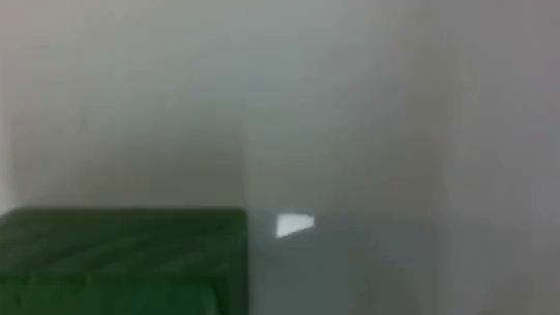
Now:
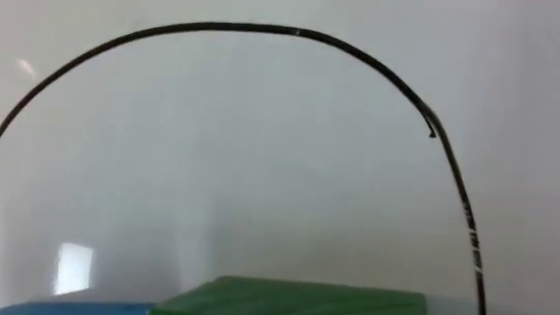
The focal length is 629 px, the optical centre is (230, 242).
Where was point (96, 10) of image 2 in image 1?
out of view
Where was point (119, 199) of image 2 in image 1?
out of view
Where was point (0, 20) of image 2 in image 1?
out of view
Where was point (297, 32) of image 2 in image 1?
out of view
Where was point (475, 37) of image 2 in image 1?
out of view
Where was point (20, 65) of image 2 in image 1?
out of view
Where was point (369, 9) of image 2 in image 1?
out of view
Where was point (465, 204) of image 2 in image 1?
out of view
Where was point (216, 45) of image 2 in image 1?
out of view
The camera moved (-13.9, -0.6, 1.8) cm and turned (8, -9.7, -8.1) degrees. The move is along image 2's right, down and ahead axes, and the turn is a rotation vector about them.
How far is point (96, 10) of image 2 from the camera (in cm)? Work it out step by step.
Same point in image 1: out of view, so can't triangulate
Depth by eye ≈ 17.6 cm
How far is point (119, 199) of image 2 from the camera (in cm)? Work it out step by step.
Same point in image 1: out of view, so can't triangulate
Depth by eye ≈ 17.6 cm
